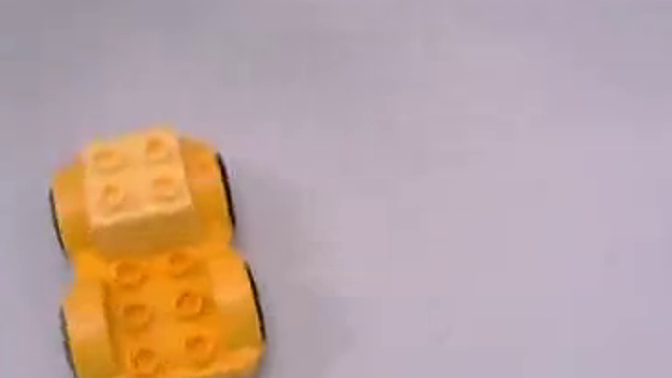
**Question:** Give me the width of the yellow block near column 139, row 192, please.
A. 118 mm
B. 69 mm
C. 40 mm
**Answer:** C.

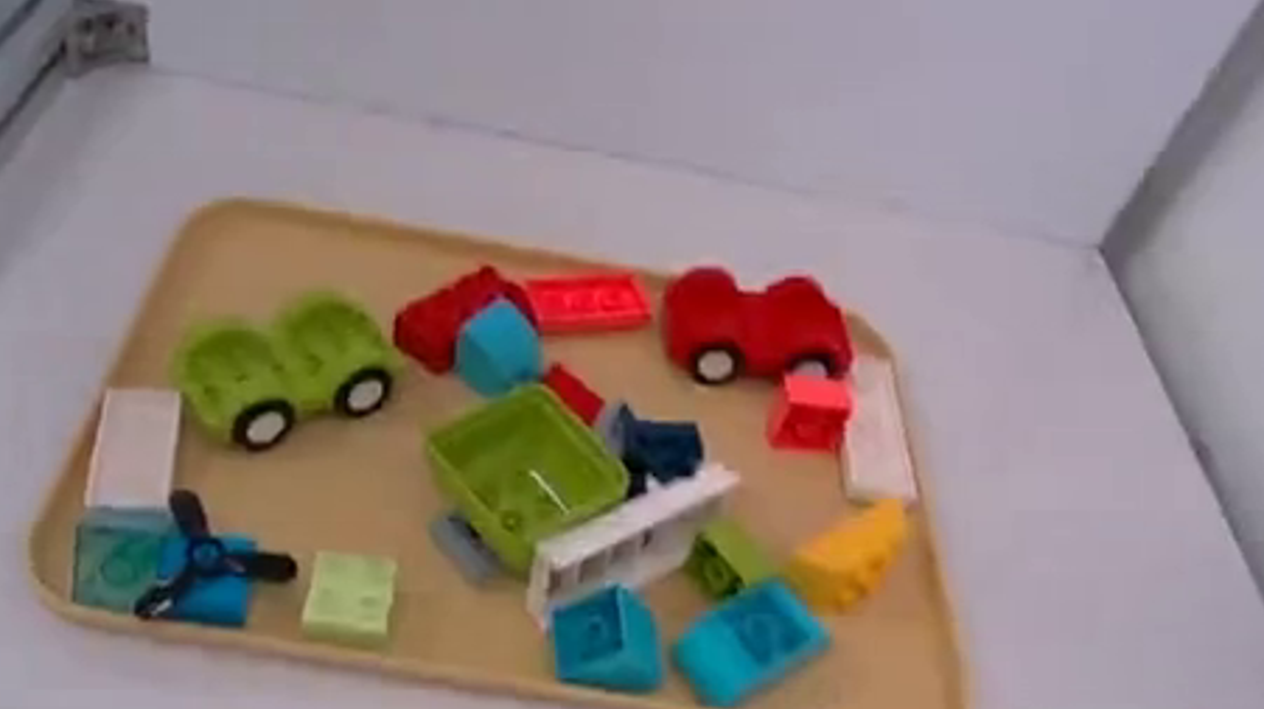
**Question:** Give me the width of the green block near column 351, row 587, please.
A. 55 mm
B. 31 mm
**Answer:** B.

